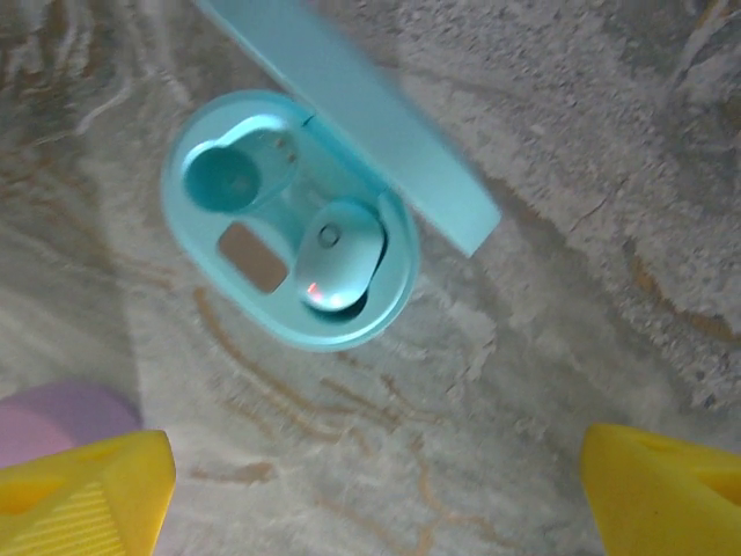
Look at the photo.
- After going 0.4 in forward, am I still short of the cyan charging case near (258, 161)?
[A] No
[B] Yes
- [B] Yes
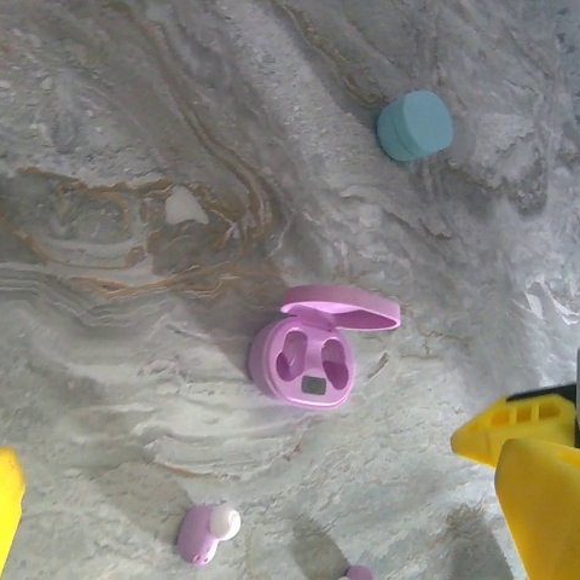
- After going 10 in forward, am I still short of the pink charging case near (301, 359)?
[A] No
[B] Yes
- [A] No
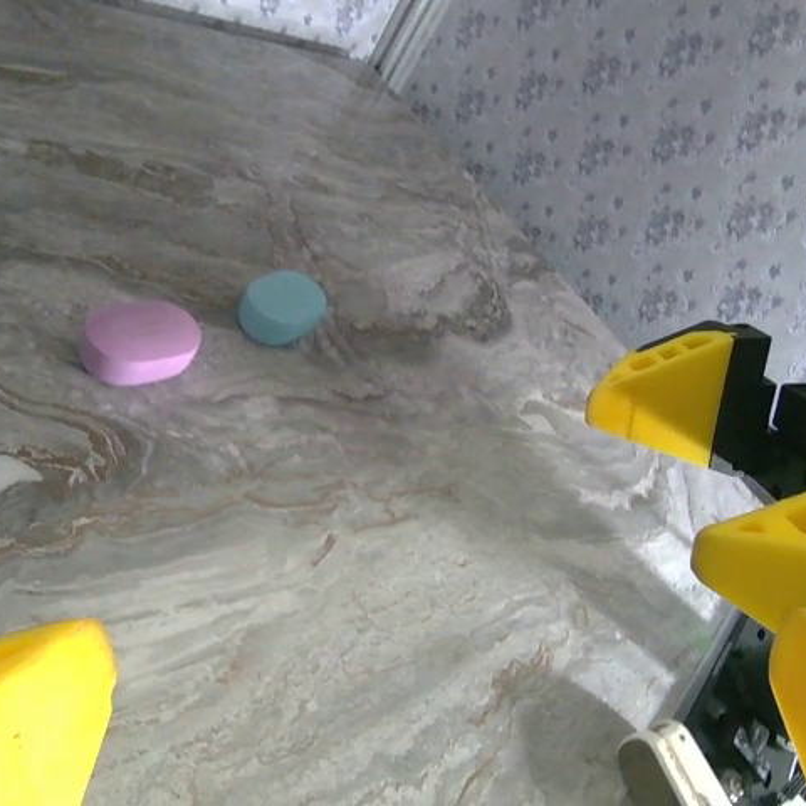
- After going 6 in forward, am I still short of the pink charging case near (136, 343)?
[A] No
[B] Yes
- [B] Yes
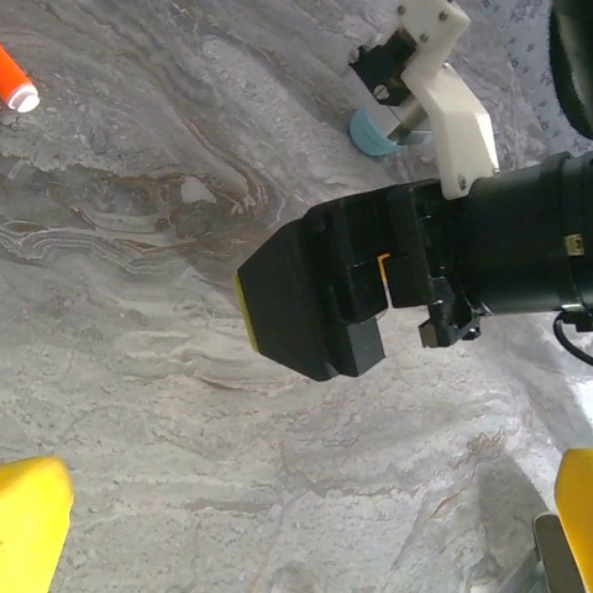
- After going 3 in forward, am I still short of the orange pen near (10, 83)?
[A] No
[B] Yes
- [B] Yes
